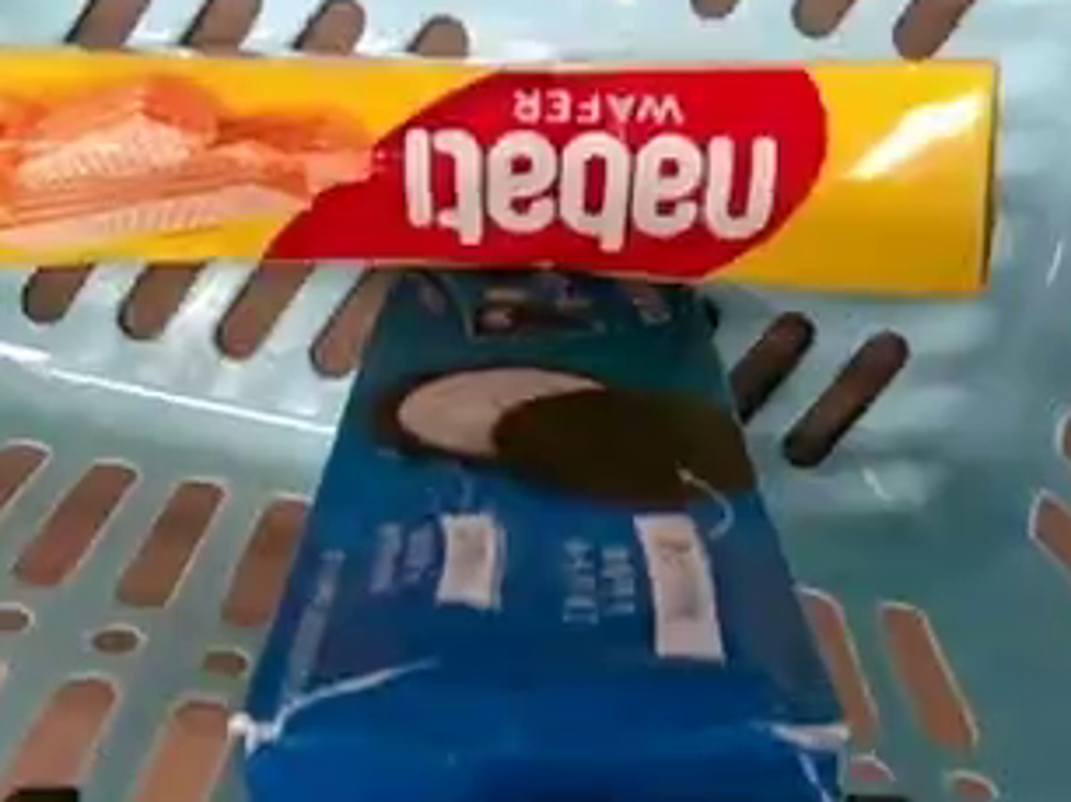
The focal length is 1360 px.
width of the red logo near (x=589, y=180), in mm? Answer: 27 mm
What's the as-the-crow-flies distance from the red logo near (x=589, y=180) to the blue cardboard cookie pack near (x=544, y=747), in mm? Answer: 90 mm
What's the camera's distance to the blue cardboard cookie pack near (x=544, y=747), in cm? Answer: 13.4 cm
